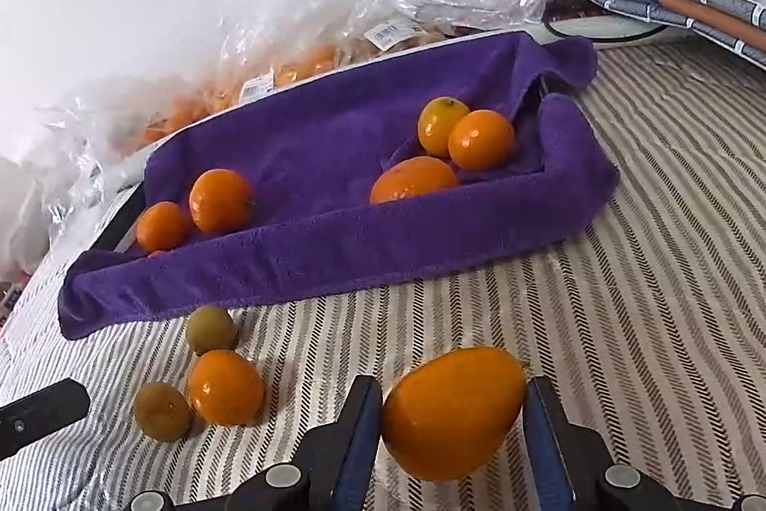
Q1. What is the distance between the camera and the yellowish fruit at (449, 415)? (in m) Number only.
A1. 0.112

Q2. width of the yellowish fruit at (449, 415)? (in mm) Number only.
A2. 42

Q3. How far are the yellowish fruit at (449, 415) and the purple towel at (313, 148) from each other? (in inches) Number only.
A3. 10.7

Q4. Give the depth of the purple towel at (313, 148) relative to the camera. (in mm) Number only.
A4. 328

